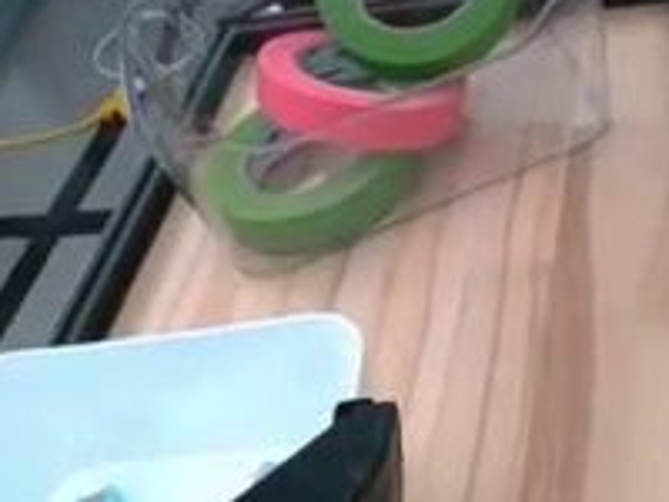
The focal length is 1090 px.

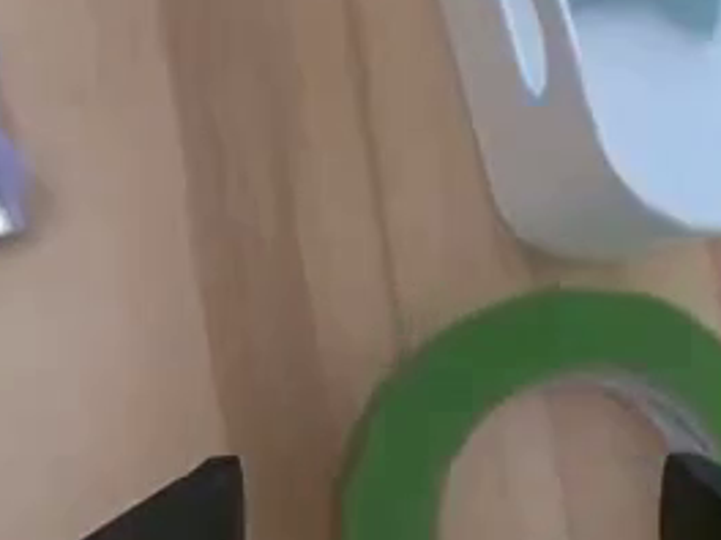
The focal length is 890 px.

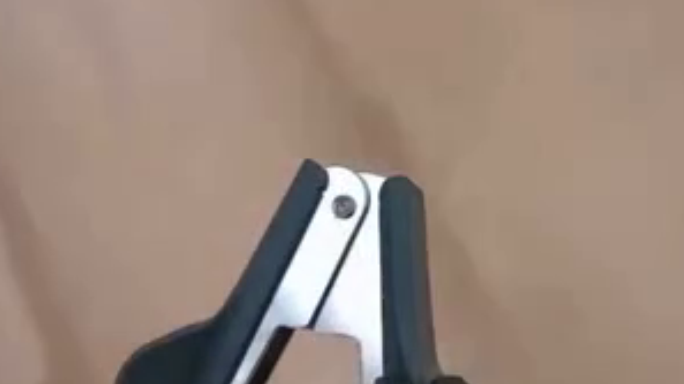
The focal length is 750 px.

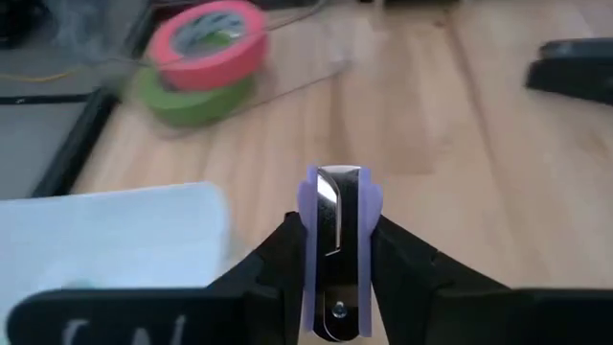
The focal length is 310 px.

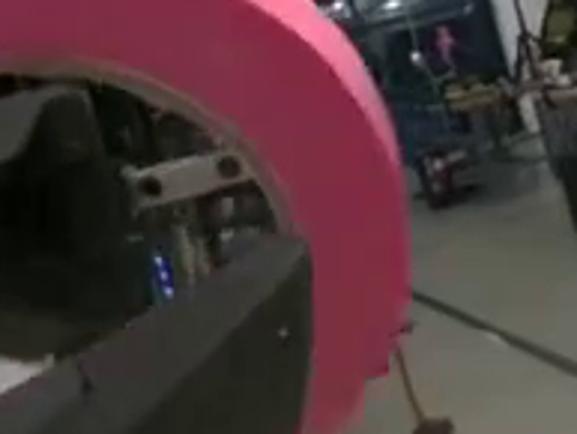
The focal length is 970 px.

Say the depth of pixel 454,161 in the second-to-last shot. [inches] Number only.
10

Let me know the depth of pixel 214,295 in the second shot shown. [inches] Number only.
9

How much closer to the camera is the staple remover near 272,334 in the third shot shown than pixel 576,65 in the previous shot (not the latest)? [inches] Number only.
6

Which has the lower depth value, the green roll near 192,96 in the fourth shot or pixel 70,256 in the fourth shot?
pixel 70,256 in the fourth shot

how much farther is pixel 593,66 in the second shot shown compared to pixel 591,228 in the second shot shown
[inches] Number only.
2

